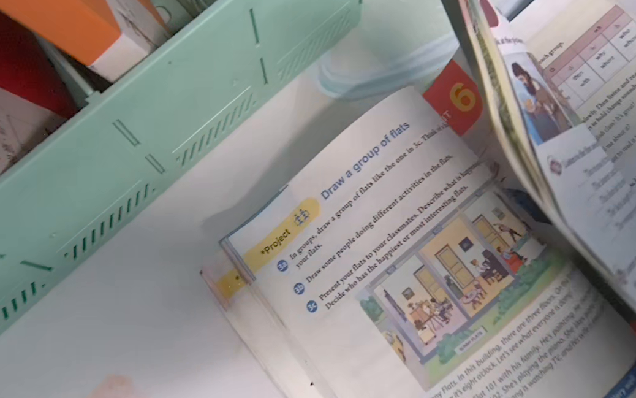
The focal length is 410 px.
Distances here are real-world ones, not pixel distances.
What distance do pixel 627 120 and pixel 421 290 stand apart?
0.565ft

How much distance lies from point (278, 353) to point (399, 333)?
6.9 cm

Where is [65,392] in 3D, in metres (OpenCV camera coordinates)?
(-0.145, 0.104, 0.232)

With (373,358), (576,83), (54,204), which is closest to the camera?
(54,204)

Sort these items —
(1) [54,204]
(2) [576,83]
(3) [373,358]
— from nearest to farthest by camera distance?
1. (1) [54,204]
2. (3) [373,358]
3. (2) [576,83]

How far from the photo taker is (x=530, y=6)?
0.286 m

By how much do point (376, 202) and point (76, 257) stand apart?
179mm

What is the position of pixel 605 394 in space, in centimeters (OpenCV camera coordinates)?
(14.8, 9.4, 20.6)

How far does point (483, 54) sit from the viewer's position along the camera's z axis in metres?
0.155

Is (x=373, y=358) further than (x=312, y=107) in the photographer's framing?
No

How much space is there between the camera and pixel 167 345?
0.779ft

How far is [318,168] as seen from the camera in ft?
0.806

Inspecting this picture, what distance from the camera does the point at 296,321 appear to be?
0.228 m

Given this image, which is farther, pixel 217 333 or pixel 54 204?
pixel 217 333

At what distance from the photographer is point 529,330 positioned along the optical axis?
21.7 centimetres

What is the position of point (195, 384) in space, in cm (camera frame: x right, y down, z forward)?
(-7.0, 10.0, 23.2)

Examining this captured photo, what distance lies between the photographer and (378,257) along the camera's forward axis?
0.233m

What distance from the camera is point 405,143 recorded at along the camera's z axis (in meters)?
0.247

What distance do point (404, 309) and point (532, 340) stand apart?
0.069 meters

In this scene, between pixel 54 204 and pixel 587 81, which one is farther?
pixel 587 81

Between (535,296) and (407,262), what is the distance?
0.070m

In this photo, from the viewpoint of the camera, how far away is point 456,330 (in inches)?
8.69

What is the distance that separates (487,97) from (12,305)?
263 mm
